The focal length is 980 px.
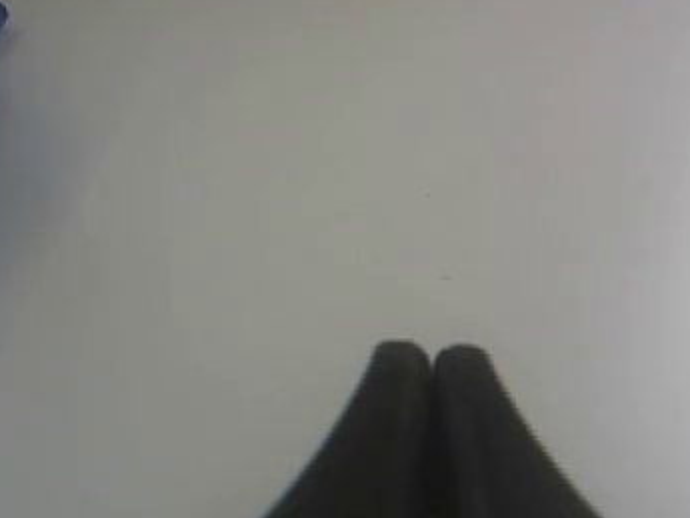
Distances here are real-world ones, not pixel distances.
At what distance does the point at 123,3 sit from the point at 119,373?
0.251 meters

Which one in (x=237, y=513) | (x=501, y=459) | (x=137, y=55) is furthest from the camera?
(x=137, y=55)

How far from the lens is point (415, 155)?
42.1cm

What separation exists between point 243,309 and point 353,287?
40mm

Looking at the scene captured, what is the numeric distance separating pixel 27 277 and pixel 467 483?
30.4cm

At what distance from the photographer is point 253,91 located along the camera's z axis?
0.455 m

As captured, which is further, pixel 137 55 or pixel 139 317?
pixel 137 55

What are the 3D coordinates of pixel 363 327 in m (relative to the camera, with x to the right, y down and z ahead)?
(0.006, 0.023, 0.348)

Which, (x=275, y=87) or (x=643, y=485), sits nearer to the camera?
(x=643, y=485)

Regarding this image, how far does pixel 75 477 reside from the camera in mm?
304

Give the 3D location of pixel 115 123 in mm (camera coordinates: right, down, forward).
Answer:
(-99, -59, 434)

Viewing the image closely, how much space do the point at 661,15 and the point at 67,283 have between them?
1.129 feet

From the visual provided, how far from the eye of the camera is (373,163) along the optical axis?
417 mm

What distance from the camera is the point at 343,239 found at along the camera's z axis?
381 millimetres

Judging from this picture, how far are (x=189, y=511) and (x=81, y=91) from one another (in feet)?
0.744

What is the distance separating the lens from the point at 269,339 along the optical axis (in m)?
0.343

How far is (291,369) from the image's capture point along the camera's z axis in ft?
1.096

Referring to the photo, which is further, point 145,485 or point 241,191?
point 241,191

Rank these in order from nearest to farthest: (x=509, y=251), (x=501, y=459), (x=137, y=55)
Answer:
1. (x=501, y=459)
2. (x=509, y=251)
3. (x=137, y=55)

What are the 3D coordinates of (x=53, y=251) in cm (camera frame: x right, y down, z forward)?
(-10.6, -0.4, 37.4)

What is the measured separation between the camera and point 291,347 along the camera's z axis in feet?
1.117

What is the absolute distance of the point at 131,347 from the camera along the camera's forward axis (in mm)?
341

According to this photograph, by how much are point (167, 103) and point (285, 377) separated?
0.169 m
